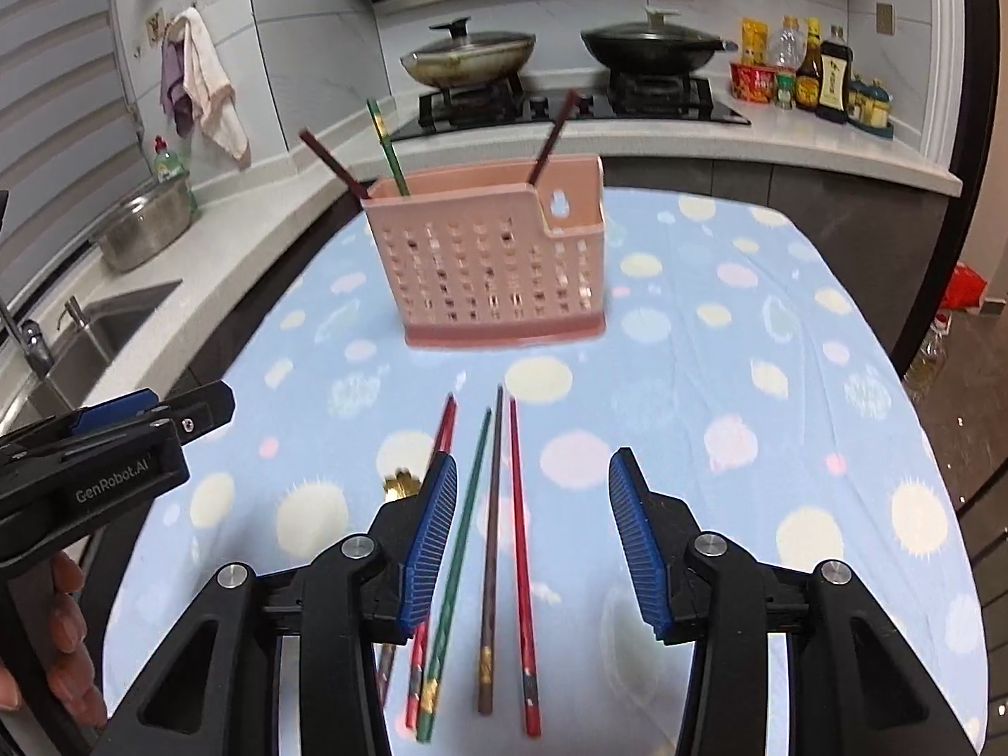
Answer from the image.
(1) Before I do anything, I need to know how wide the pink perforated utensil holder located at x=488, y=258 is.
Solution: 17.9 cm
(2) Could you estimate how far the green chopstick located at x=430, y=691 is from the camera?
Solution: 18.2 cm
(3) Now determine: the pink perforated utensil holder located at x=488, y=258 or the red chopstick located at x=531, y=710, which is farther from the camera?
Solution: The pink perforated utensil holder
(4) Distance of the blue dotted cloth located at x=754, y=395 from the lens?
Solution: 31.6 cm
